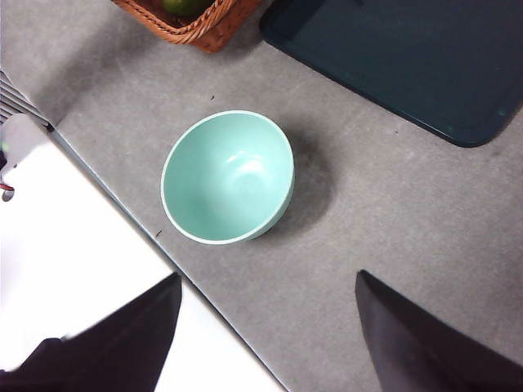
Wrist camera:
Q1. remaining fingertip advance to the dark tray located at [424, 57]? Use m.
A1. 0.258

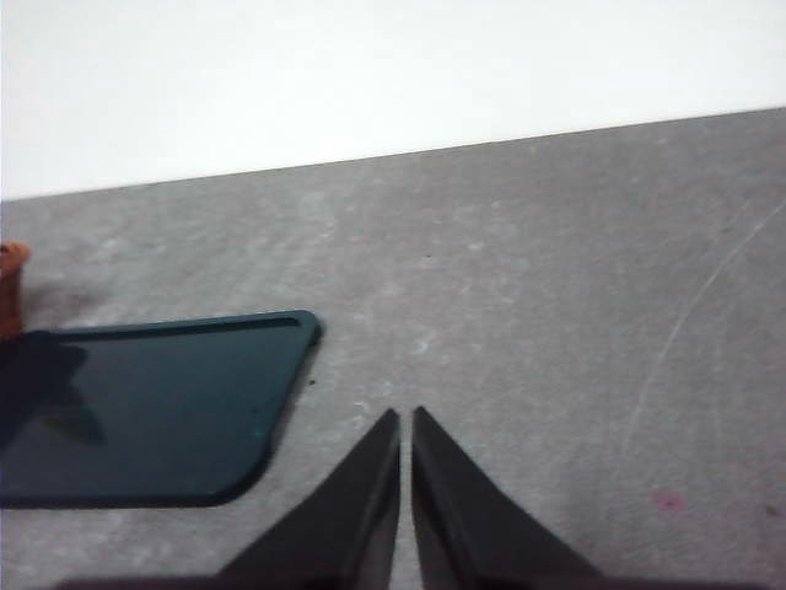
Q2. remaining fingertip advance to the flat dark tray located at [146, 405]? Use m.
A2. 0.195

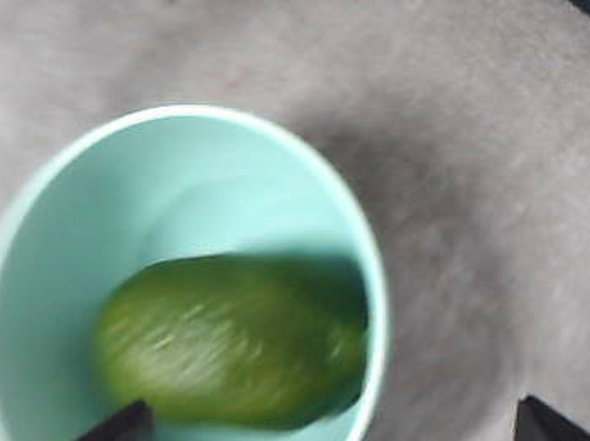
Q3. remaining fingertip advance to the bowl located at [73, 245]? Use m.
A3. 0.110

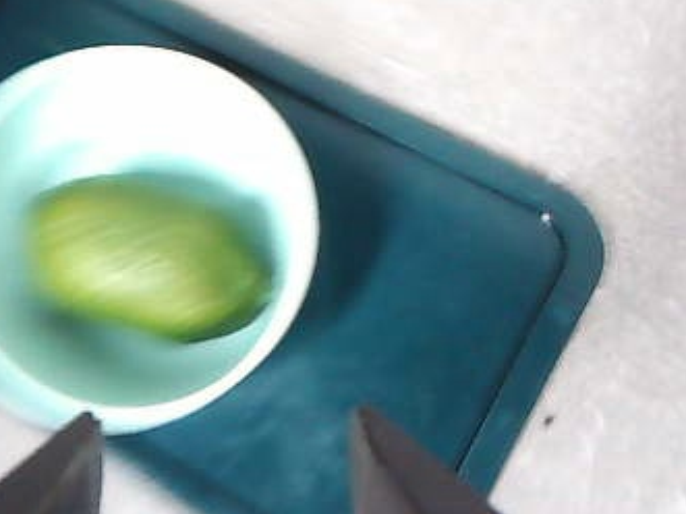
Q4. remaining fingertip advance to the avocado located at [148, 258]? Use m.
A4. 0.159

